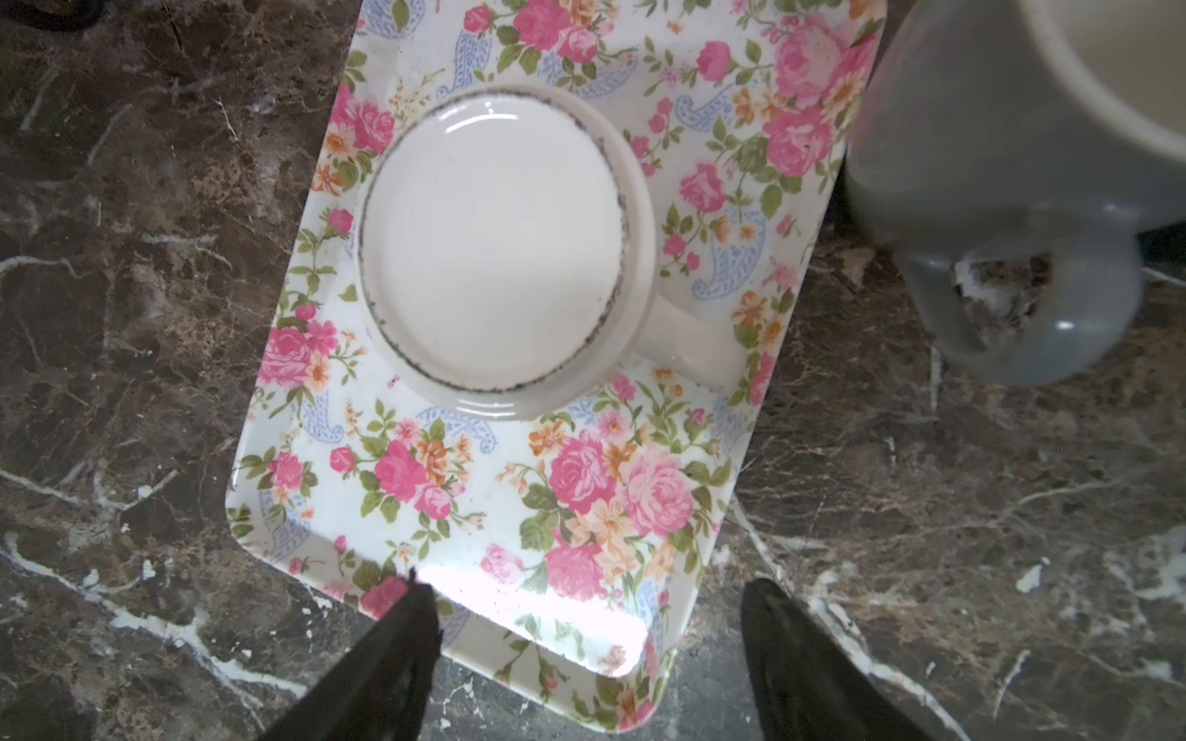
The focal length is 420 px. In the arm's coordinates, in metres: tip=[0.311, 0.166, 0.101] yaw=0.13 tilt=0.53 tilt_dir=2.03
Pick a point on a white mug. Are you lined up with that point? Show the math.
White mug: at (495, 257)
Spot straight below the gripper: (626, 500)
Offset right in the image: about -0.022 m
Offset up in the image: about 0.077 m
Image right, in the arm's axes = (cos(yaw), sin(yaw)) = (cos(0.13), sin(0.13)) = (0.992, 0.130)
Image up, in the arm's axes = (-sin(yaw), cos(yaw)) = (-0.130, 0.992)
Move = offset right * image right + offset up * image up = -0.022 * (0.992, 0.130) + 0.077 * (-0.130, 0.992) = (-0.032, 0.074) m
Goal = tip + move = (0.311, 0.166) + (-0.032, 0.074) = (0.279, 0.240) m
Distance to move = sqrt((-0.032)^2 + 0.074^2) = 0.081 m
Lined up (within 0.02 m)? 0.081 >= 0.02, so no
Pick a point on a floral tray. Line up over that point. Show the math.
Floral tray: at (578, 501)
Spot straight below the gripper: (626, 500)
Offset right in the image: about -0.020 m
Offset up in the image: about 0.000 m
Image right, in the arm's axes = (cos(yaw), sin(yaw)) = (cos(0.13), sin(0.13)) = (0.992, 0.130)
Image up, in the arm's axes = (-sin(yaw), cos(yaw)) = (-0.130, 0.992)
Move = offset right * image right + offset up * image up = -0.020 * (0.992, 0.130) + 0.000 * (-0.130, 0.992) = (-0.020, -0.003) m
Goal = tip + move = (0.311, 0.166) + (-0.020, -0.003) = (0.291, 0.163) m
Distance to move = sqrt((-0.020)^2 + (-0.003)^2) = 0.02022 m
Lined up already (within 0.02 m)? 0.02022 >= 0.02, so no
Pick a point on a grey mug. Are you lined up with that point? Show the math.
Grey mug: at (962, 192)
Spot straight below the gripper: (626, 500)
Offset right in the image: about 0.089 m
Offset up in the image: about 0.090 m
Image right, in the arm's axes = (cos(yaw), sin(yaw)) = (cos(0.13), sin(0.13)) = (0.992, 0.130)
Image up, in the arm's axes = (-sin(yaw), cos(yaw)) = (-0.130, 0.992)
Move = offset right * image right + offset up * image up = 0.089 * (0.992, 0.130) + 0.090 * (-0.130, 0.992) = (0.077, 0.101) m
Goal = tip + move = (0.311, 0.166) + (0.077, 0.101) = (0.388, 0.267) m
Distance to move = sqrt(0.077^2 + 0.101^2) = 0.127 m
Lined up (within 0.02 m)? 0.127 >= 0.02, so no
